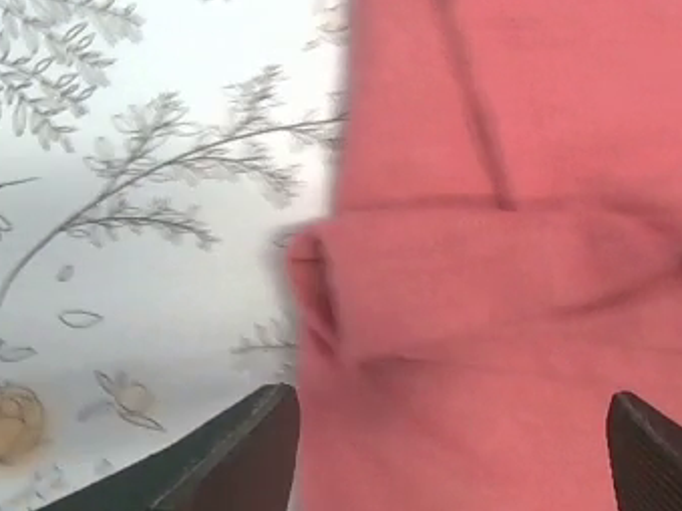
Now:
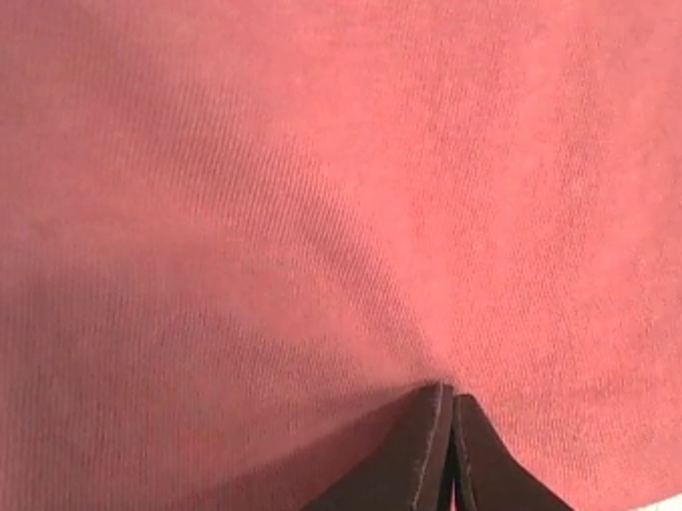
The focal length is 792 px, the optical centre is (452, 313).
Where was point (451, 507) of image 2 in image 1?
on the gripper
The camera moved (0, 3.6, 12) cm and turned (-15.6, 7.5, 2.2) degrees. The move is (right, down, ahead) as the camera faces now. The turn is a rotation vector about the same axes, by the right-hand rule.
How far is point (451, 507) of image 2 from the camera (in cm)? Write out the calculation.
Same point in image 1: it moves with the camera, so can't triangulate
Depth by eye: about 9.0 cm
